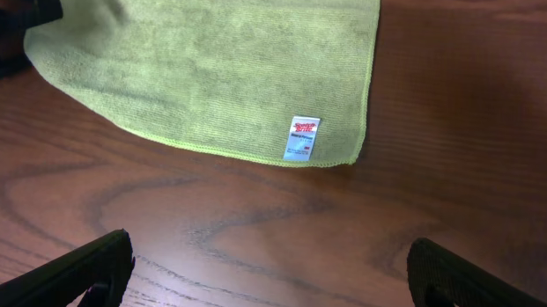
Input: Along the viewing direction, how far away is the surface at (344, 243), in cm?
Output: 21.4cm
Input: The surface at (511, 165) — depth, in cm?
Output: 21.6cm
Input: The surface at (121, 13) and the surface at (523, 277): distance, in cm?
Output: 39.3cm
Input: Give me the depth of the surface at (19, 214). Answer in cm.
Output: 24.0cm
